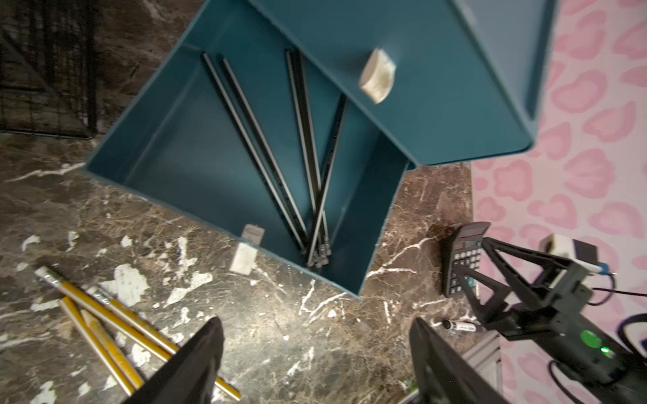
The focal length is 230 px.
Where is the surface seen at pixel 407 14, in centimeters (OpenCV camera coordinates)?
(4.0, -7.7, 9.9)

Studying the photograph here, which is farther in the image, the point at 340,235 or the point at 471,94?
the point at 340,235

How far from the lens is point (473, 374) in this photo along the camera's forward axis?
2.64 inches

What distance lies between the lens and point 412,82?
0.126 m

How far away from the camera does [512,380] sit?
22.26 inches

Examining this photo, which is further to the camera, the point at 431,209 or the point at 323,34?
the point at 431,209

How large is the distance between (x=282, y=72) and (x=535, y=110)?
18.9 centimetres

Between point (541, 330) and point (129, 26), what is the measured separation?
0.519 metres

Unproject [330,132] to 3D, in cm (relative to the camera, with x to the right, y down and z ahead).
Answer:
(1.5, -6.8, 23.5)

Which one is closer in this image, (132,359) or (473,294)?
(132,359)

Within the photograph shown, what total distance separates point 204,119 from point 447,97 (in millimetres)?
176

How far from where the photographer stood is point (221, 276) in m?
0.256

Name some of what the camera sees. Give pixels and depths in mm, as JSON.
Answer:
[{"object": "black pencils", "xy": [308, 156], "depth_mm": 224}, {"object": "pulled-out drawer", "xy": [157, 146], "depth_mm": 173}]

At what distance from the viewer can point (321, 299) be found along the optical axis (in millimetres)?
320

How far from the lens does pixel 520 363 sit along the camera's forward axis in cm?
55.0

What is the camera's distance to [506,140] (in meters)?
0.133

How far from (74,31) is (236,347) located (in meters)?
0.329

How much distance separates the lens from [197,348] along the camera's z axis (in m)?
0.072
